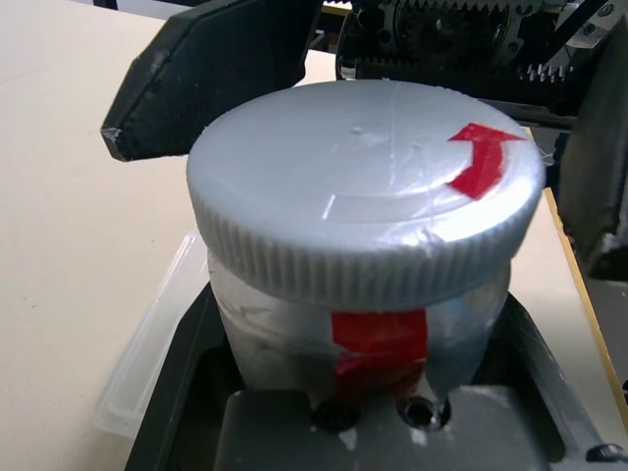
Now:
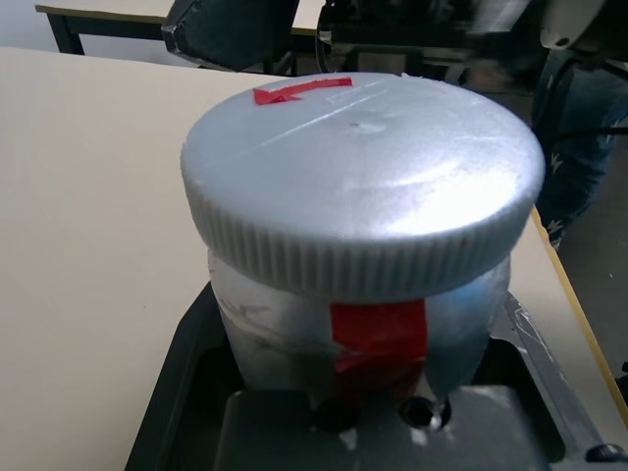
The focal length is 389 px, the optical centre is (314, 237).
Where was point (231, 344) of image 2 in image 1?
on the gripper
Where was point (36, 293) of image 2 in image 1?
[63, 233]
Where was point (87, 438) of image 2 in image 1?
[104, 381]
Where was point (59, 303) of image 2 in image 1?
[84, 246]
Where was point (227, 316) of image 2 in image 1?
on the gripper
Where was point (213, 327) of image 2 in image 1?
on the gripper
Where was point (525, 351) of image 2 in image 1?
on the gripper
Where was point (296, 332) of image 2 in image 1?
on the gripper
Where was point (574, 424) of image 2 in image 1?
on the gripper
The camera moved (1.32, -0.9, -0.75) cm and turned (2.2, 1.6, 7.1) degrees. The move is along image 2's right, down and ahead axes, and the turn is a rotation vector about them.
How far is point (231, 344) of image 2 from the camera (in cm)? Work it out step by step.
Match in image 1: it moves with the camera, so can't triangulate
Depth ≈ 7.8 cm
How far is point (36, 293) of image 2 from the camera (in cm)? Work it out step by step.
Match in image 1: (63, 233)
Lens distortion: small
Without the rotation = (63, 233) rotated by (-2.2, -1.6, -7.1) degrees = (49, 280)
Disparity in x = 49 - 36 = 13 px
Pixels from centre = 49 - 314 = -265 px
Depth = (focal length × move right - pixels from centre × move ahead) / disparity = (389 × 1.32 - (-265) × (-0.75)) / 13 = (513.48 - 198.75) / 13 = 314.73 / 13 = 24.2 cm
